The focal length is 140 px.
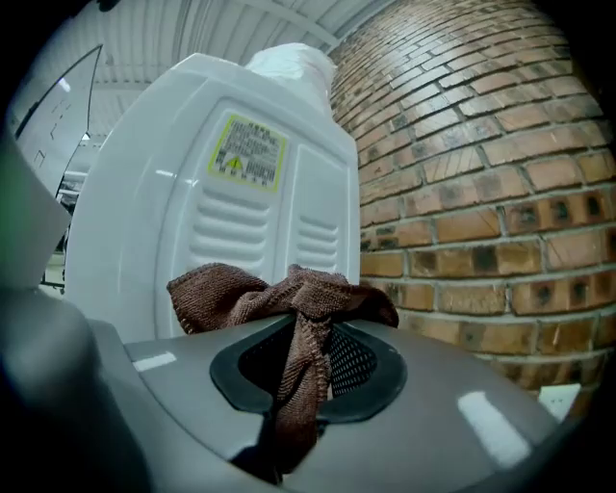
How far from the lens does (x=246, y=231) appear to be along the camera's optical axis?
0.335 feet

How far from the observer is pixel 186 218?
0.251 feet

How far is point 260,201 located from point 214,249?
51mm

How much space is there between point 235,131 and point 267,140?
0.099 feet

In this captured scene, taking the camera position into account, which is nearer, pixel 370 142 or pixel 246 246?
pixel 246 246

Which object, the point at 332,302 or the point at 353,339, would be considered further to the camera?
the point at 332,302

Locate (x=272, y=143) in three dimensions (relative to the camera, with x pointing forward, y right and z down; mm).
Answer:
(121, -36, -94)

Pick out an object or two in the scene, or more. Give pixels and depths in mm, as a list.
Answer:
- brown cloth [288,294]: 95 mm

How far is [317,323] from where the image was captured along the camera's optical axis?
0.09m

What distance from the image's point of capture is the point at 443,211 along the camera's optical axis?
203mm

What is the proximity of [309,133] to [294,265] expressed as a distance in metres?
0.15

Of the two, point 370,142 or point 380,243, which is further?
point 370,142

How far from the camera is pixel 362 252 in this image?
339 mm

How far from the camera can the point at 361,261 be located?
1.111 ft

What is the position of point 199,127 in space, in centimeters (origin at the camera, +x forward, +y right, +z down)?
(8.0, -8.8, -9.1)

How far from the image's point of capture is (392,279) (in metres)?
0.27

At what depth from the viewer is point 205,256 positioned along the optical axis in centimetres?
8.3

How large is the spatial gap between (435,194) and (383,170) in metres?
0.14
